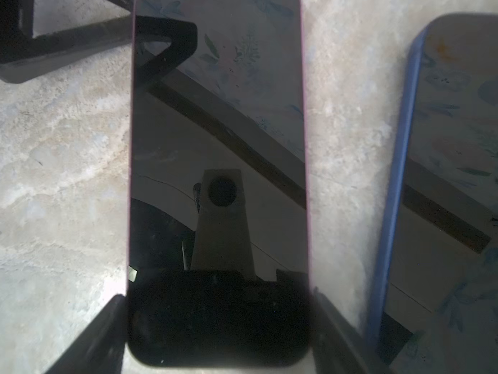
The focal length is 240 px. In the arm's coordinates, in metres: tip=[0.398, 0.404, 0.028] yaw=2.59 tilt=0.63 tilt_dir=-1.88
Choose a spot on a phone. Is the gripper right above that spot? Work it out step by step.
Phone: pixel (220, 306)
Going straight down, the gripper lands at: (214, 309)
Error right in the picture ≈ 0.003 m
Error up in the picture ≈ 0.002 m
Picture right, in the arm's axes = (cos(yaw), sin(yaw)) = (cos(2.59), sin(2.59)) = (-0.852, 0.524)
Picture up, in the arm's axes = (-sin(yaw), cos(yaw)) = (-0.524, -0.852)
Move = error right · picture right + error up · picture up = 0.003 · (-0.852, 0.524) + 0.002 · (-0.524, -0.852) = (-0.004, 0.000) m
Goal = tip + move = (0.398, 0.404) + (-0.004, 0.000) = (0.394, 0.404) m
Distance to move = √((-0.004)² + 0.000²) = 0.004 m
Lined up (within 0.02 m)? 0.004 < 0.02, so yes
